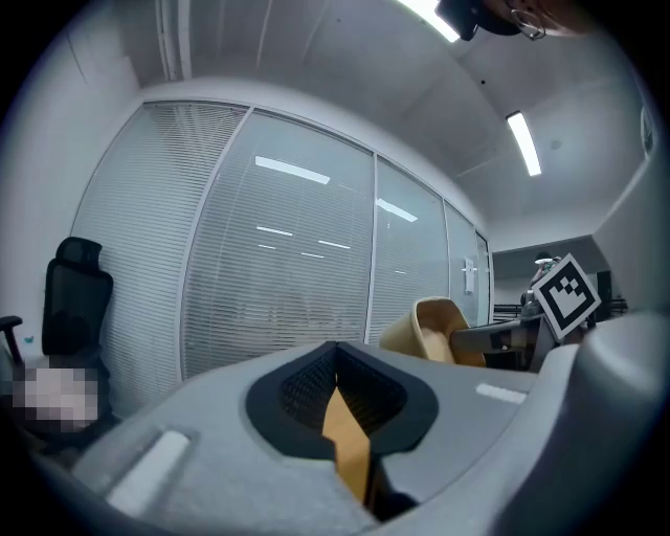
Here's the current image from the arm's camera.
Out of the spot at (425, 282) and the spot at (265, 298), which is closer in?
The spot at (265, 298).

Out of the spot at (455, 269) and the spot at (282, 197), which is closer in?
The spot at (282, 197).

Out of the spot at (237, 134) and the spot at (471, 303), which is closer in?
The spot at (237, 134).

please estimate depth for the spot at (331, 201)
101.9 cm.

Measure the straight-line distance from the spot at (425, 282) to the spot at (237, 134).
190.6 cm.

